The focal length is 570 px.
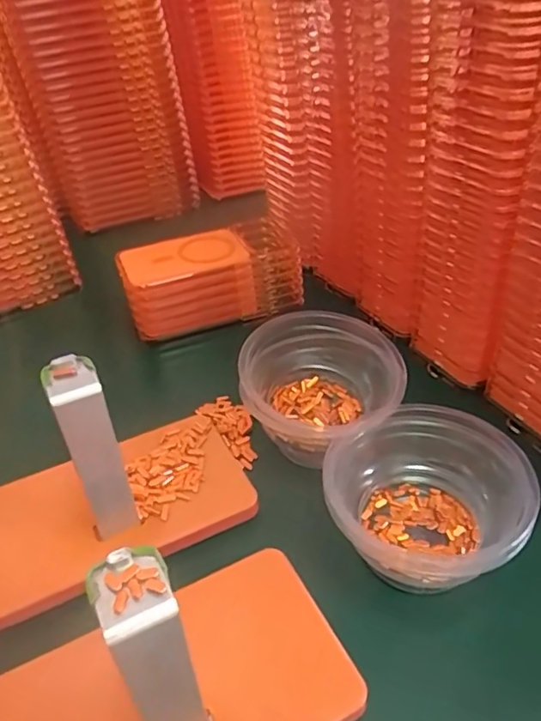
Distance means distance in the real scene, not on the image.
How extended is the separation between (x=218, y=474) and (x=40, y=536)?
0.379 feet

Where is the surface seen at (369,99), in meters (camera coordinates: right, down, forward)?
(0.072, -0.190, 0.416)

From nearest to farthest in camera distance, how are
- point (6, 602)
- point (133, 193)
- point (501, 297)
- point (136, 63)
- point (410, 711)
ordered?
point (6, 602) → point (501, 297) → point (410, 711) → point (136, 63) → point (133, 193)

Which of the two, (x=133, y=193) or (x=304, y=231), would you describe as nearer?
(x=304, y=231)

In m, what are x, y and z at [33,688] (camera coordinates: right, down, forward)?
(-0.115, 0.160, 0.278)

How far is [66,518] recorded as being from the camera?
14.33 inches

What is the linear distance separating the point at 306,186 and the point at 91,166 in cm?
31.0

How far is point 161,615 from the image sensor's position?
0.639 feet

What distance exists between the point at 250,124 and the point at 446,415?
1.670 ft

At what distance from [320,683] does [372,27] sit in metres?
0.402

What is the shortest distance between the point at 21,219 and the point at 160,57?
25.5 centimetres

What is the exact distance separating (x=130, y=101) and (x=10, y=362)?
0.326 m

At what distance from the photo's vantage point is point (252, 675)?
278mm

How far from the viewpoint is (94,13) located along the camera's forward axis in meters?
0.608

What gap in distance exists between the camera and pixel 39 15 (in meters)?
0.621

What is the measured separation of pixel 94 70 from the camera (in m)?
0.642

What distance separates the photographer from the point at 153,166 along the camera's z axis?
69.0 cm

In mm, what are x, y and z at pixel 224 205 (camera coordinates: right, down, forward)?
(-62, -210, 774)

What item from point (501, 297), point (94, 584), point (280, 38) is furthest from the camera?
point (280, 38)

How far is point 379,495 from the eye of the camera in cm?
36.0

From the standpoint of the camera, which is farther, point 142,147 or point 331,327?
point 142,147

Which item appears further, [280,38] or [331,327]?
[280,38]

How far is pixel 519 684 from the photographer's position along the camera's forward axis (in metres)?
0.402
